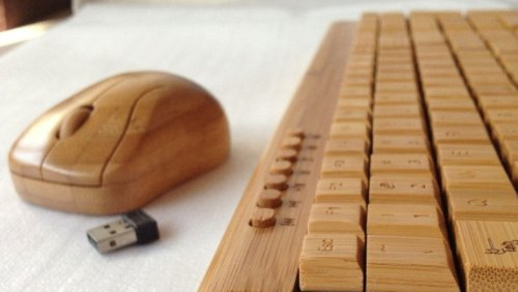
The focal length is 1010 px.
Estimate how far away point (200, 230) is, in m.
0.242
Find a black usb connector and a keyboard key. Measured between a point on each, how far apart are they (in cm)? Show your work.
Black usb connector: pixel (124, 232), depth ≈ 23.3 cm
Keyboard key: pixel (405, 221), depth ≈ 19.8 cm
Gap across the image ≈ 6.0 cm
Depth gap = 23.3 − 19.8 = 3.5 cm
Distance = √(gap across the image² + depth gap²) = √(6.0² + 3.5²) = 6.9 cm
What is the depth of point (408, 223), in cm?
19.7
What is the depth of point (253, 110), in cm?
33.3
